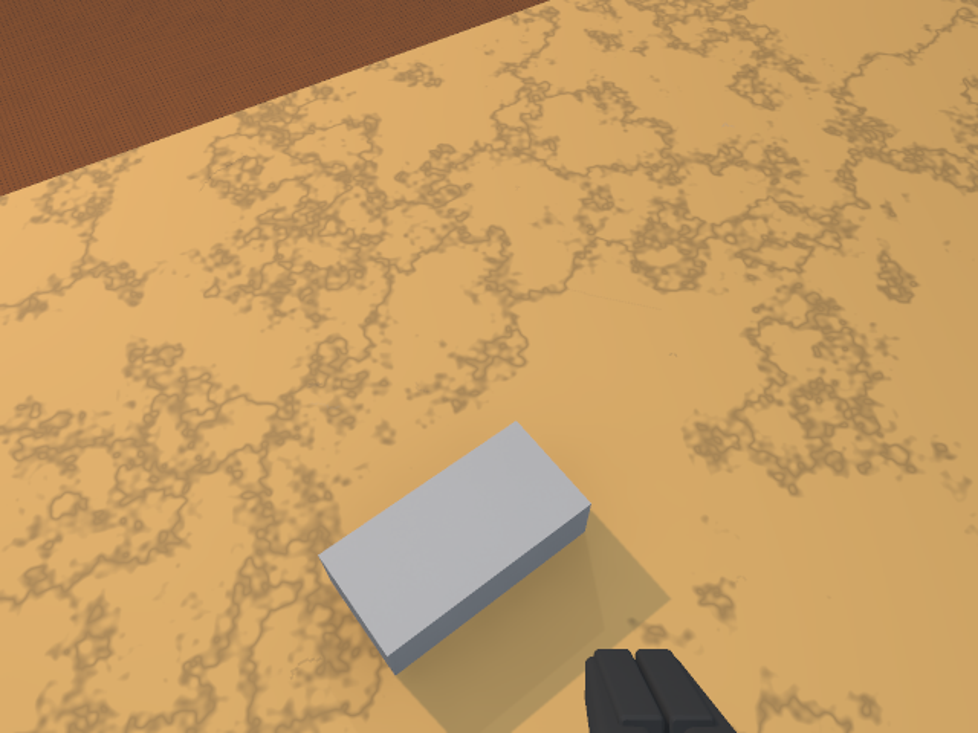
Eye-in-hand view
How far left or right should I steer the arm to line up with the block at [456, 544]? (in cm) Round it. Best guess: 3 cm left.
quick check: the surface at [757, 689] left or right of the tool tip Should be right.
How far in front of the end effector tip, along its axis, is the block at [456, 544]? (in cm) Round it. Approximately 3 cm.
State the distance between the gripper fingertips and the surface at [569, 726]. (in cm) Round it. The surface at [569, 726] is 4 cm away.
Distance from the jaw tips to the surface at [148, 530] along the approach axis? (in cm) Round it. Approximately 5 cm.
